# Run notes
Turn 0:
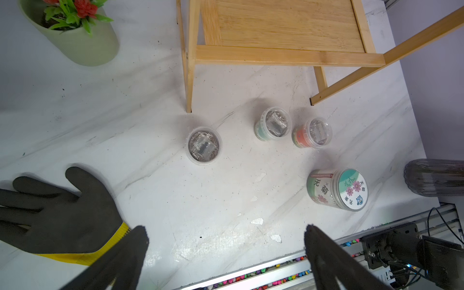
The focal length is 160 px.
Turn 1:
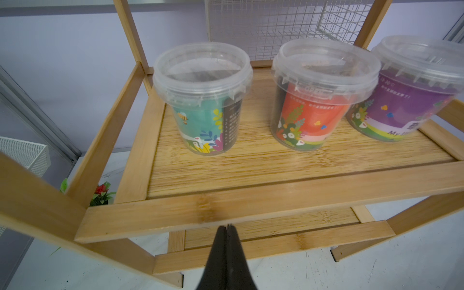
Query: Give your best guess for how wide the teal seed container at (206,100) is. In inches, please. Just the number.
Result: 2.4
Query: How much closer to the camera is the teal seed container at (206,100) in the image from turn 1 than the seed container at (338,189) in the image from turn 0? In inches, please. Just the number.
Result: 9.1
